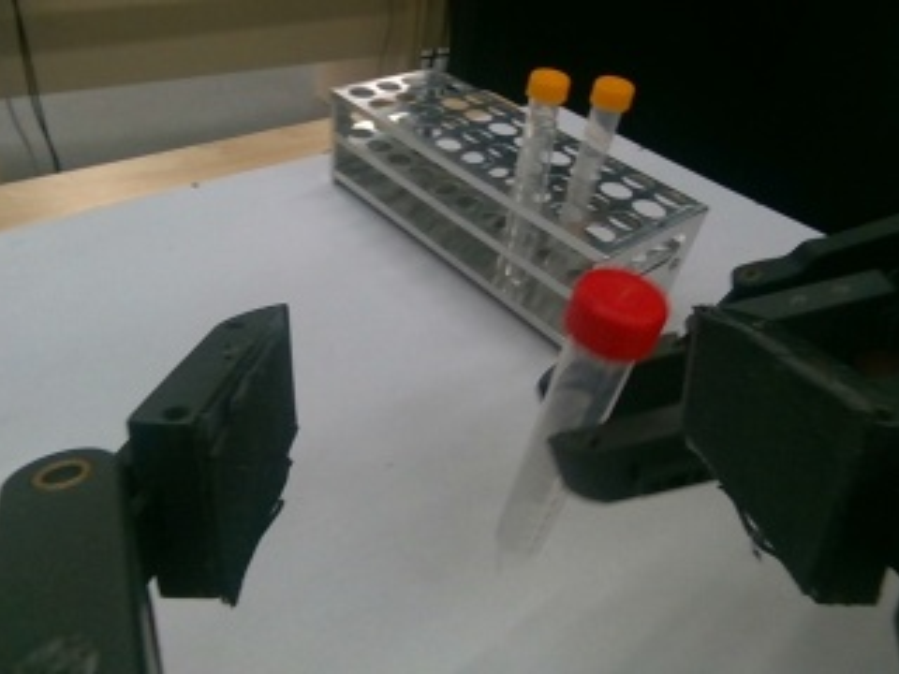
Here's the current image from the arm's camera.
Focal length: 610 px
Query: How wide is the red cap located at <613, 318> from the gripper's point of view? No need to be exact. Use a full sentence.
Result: The breadth of the red cap located at <613, 318> is about 2 cm.
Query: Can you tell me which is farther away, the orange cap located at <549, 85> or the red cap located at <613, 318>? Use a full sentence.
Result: Given the orange cap located at <549, 85> and the red cap located at <613, 318>, the farther one from the lens is the orange cap.
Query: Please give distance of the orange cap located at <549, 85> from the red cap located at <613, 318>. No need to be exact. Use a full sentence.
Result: The real-world distance between the orange cap located at <549, 85> and the red cap located at <613, 318> is approximately 23 cm.
